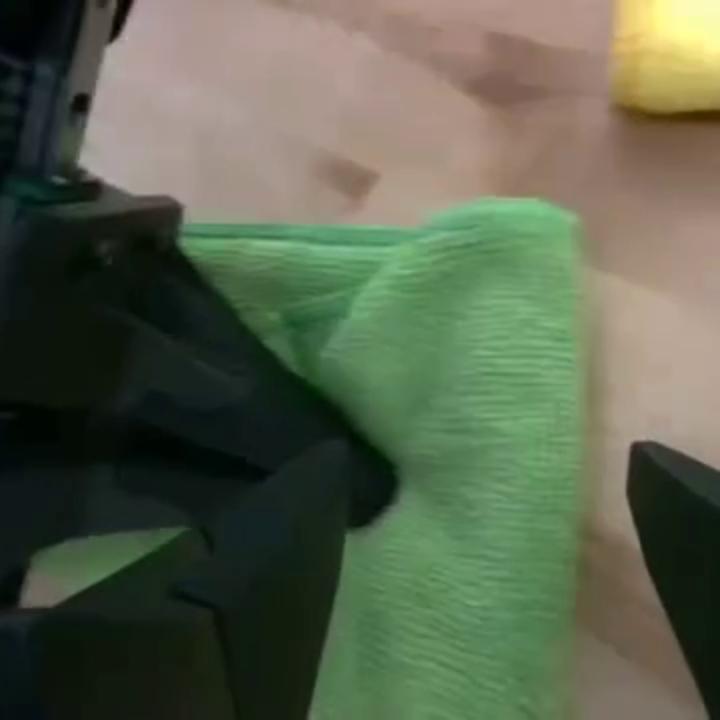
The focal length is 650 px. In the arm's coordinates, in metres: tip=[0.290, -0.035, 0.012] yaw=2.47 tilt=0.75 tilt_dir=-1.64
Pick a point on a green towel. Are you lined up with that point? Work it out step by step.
Green towel: at (423, 319)
Spot straight below the gripper: (540, 475)
Error right in the picture ≈ -0.021 m
Error up in the picture ≈ 0.031 m
Picture right, in the arm's axes = (cos(yaw), sin(yaw)) = (cos(2.47), sin(2.47)) = (-0.783, 0.622)
Picture up, in the arm's axes = (-sin(yaw), cos(yaw)) = (-0.622, -0.783)
Move = error right * picture right + error up * picture up = -0.021 * (-0.783, 0.622) + 0.031 * (-0.622, -0.783) = (-0.003, -0.037) m
Target = tip + move = (0.290, -0.035) + (-0.003, -0.037) = (0.287, -0.072) m
Distance to move = sqrt((-0.003)^2 + (-0.037)^2) = 0.037 m
Lined up (within 0.02 m)? 0.037 >= 0.02, so no
